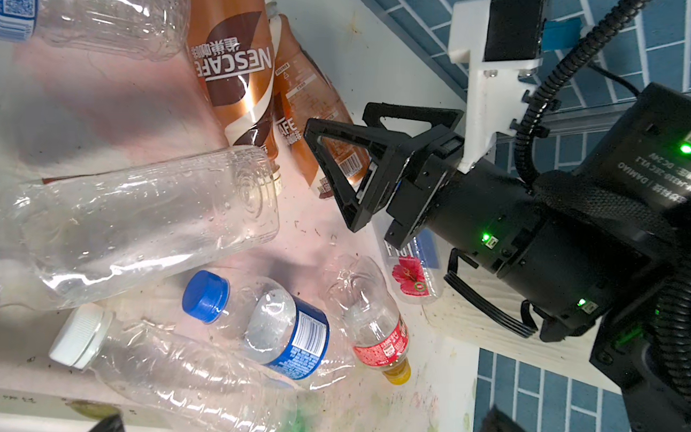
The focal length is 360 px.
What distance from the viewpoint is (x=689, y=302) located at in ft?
0.546

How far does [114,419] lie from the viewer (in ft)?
0.304

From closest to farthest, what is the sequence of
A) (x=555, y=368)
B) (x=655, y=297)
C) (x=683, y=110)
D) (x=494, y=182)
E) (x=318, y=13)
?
(x=683, y=110) < (x=655, y=297) < (x=494, y=182) < (x=318, y=13) < (x=555, y=368)

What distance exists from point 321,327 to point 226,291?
88 mm

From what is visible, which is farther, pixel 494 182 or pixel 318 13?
pixel 318 13

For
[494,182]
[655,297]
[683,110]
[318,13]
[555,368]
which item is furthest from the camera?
[555,368]

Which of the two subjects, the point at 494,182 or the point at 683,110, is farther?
the point at 494,182

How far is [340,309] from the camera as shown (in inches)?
14.28

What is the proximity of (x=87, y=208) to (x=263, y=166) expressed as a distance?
9.8cm

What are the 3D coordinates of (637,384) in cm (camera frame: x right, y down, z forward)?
(12.8, 7.0, 17.6)

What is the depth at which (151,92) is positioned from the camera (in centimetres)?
23.2

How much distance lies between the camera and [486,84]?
20.0 cm

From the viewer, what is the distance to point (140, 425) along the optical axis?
19.3cm

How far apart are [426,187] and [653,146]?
9.4 centimetres

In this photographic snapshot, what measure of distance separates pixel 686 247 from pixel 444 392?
0.497 m

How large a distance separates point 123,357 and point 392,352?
9.63 inches

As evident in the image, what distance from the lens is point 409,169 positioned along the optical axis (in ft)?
0.700

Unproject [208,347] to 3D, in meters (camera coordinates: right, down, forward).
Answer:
(-0.105, 0.093, 0.258)

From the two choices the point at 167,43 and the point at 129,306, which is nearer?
the point at 167,43

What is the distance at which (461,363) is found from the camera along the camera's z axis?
65.3cm

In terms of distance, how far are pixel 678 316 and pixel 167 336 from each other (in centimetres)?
27.6

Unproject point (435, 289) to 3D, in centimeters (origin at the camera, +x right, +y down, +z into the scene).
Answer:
(10.2, 8.3, 44.1)

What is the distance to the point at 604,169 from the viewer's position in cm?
17.9
